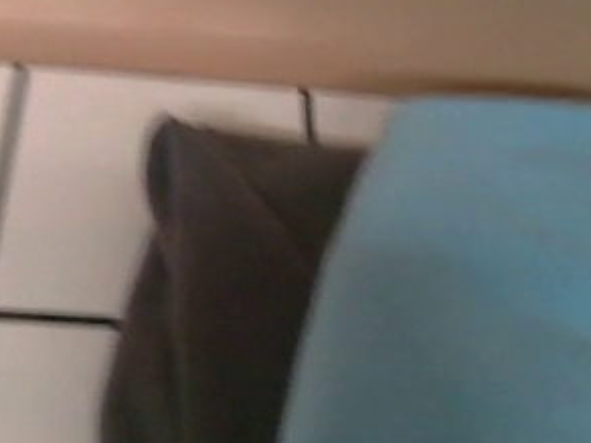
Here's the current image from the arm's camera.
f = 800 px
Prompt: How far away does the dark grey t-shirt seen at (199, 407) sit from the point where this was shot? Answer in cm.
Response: Approx. 17.9 cm

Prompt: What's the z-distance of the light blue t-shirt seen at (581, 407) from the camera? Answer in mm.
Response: Approx. 198 mm

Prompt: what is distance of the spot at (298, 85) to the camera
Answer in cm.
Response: Approx. 29.7 cm

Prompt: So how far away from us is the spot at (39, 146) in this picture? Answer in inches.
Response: Approx. 10.1 in

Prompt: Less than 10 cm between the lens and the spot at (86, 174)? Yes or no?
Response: No

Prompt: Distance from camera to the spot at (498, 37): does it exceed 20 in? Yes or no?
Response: No

